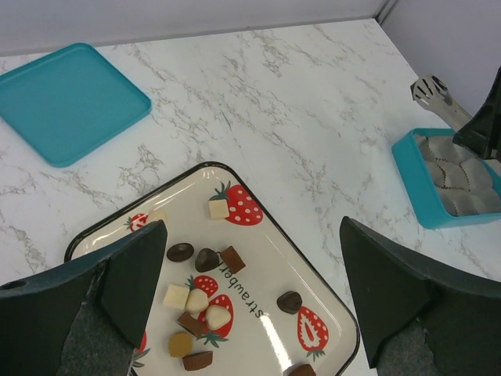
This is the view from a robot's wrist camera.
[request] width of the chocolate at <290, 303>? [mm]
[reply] 32 mm.
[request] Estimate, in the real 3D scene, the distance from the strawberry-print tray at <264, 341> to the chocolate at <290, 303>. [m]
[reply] 0.059 m.
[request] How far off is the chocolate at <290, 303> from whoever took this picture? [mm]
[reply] 422 mm.
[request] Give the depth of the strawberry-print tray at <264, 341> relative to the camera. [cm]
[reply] 40.7 cm.
